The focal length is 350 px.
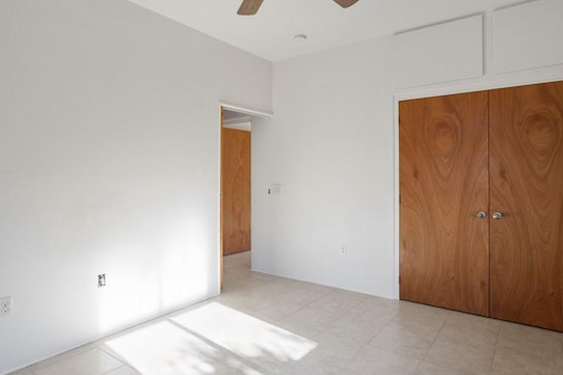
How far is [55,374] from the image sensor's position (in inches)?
91.1

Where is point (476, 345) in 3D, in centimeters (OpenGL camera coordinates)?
(147, -119, -255)

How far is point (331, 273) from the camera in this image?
160 inches

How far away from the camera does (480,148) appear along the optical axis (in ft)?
10.1

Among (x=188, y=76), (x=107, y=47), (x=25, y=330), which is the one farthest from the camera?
(x=188, y=76)

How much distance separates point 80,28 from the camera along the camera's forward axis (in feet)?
9.04

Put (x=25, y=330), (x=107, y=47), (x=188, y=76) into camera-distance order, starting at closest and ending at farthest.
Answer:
(x=25, y=330) → (x=107, y=47) → (x=188, y=76)

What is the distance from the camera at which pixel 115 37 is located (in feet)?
9.77

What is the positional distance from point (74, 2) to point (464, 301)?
411 cm

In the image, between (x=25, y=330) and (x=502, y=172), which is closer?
(x=25, y=330)

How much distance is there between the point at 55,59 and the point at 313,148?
259 cm

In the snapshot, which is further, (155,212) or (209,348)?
(155,212)

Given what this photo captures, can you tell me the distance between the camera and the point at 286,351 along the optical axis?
2537 mm

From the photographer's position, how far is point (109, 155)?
2924 mm

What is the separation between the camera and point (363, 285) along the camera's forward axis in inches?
150

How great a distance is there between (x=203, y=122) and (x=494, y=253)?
308 centimetres

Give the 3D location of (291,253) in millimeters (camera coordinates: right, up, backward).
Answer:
(131, -846, -4429)

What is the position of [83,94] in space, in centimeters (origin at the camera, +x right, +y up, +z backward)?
(-150, 71, -276)

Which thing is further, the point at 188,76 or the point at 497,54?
the point at 188,76

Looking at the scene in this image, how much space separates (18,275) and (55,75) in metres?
1.42

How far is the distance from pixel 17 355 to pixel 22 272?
550 mm

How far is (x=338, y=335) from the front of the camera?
278 cm

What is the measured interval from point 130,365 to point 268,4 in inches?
117
